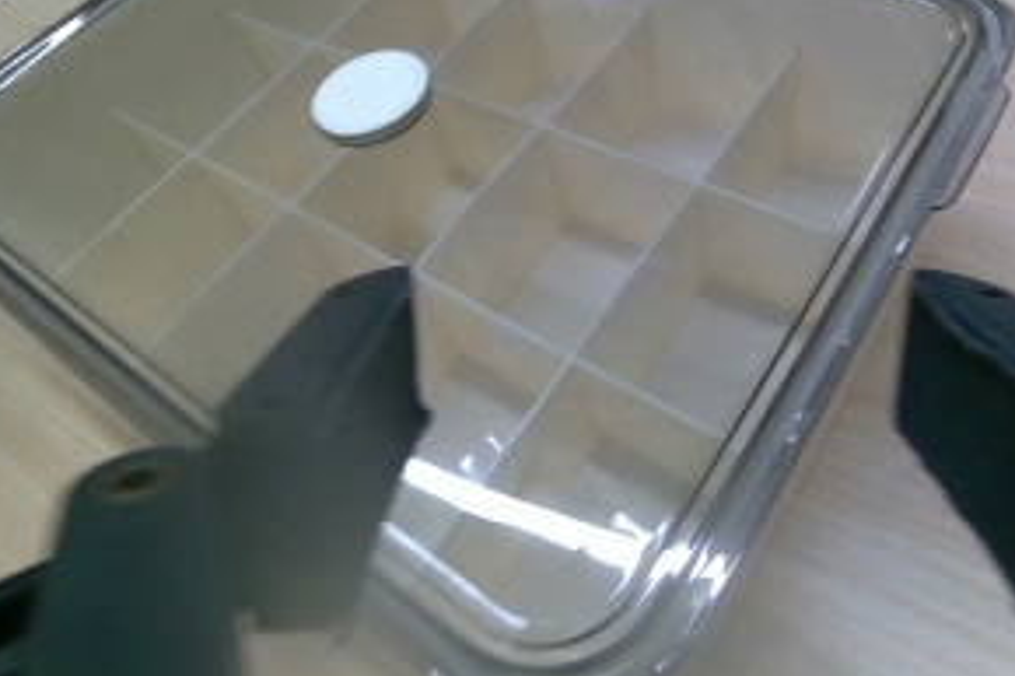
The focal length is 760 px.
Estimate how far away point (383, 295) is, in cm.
8.9
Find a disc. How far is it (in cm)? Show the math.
Position in the image: (372, 89)
Opposite edges: (316, 126), (428, 70)
Apparent size = sqrt((428 - 316)**2 + (126 - 70)**2) = 125 px
Physical size ~ 3.5 cm
Depth = focal length * physical size / apparent size = 760 * 3.5 / 125 = 21.3 cm
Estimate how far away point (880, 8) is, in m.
0.212
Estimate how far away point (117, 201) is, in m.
0.297
